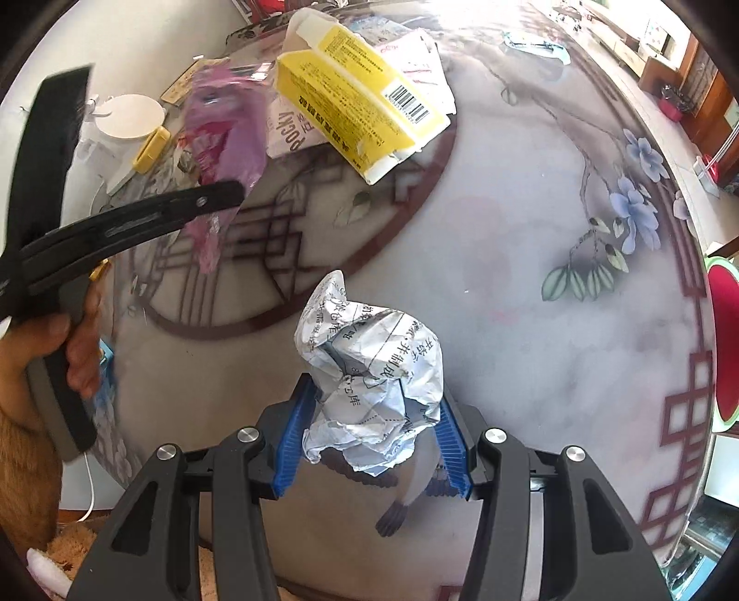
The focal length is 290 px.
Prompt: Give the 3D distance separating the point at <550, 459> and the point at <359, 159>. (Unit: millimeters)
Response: 192 mm

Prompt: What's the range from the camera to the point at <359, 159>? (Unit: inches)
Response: 6.7 in

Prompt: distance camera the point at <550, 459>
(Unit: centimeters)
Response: 6.7 cm

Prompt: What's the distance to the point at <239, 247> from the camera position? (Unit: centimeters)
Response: 21.2 cm

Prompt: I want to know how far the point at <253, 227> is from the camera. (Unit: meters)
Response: 0.212 m

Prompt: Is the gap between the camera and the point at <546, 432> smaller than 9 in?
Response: yep

